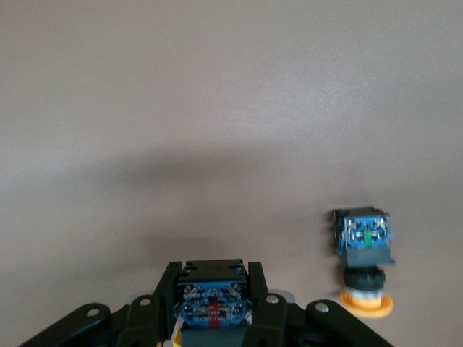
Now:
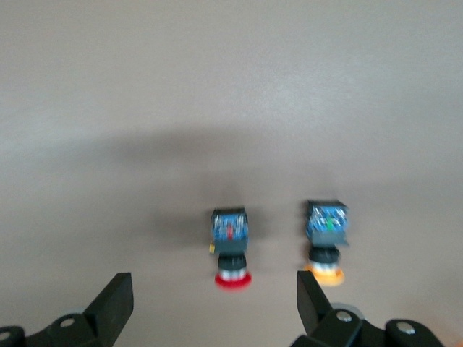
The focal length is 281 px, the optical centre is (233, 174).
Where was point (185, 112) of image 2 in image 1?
[174, 115]
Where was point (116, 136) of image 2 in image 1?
[96, 152]
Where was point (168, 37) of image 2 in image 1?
[148, 29]
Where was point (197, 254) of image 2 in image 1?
hidden
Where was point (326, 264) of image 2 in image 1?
[370, 291]
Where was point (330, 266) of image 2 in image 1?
[375, 293]
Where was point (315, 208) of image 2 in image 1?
[346, 220]
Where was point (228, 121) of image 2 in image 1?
[227, 121]
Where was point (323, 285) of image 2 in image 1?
[365, 318]
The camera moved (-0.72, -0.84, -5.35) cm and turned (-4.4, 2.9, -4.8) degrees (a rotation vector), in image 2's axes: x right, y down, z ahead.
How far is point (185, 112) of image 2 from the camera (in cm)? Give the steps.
In image 1: (174, 115)
Lens distortion: small
With the camera's turn undone = (174, 115) rotated by (4.4, -2.9, 4.8) degrees = (164, 86)
Disparity in y = 86 − 112 = -26 px
Pixels from centre = 86 − 174 = -88 px
Depth = (focal length × move down − pixels from centre × move ahead) ÷ disparity = (281 × (-0.84) − (-88) × (-5.35)) ÷ (-26) = (-236.04 − 470.8) ÷ (-26) = -706.84 ÷ (-26) = 27.2 cm
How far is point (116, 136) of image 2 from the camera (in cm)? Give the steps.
In image 1: (96, 152)
Lens distortion: small
With the camera's turn undone = (96, 152) rotated by (4.4, -2.9, 4.8) degrees = (80, 117)
Disparity in x = 80 − 116 = -36 px
Pixels from centre = 80 − 233 = -153 px
Depth = (focal length × move right − pixels from centre × move ahead) ÷ disparity = (281 × (-0.72) − (-153) × (-5.35)) ÷ (-36) = (-202.32 − 818.55) ÷ (-36) = -1020.87 ÷ (-36) = 28.4 cm
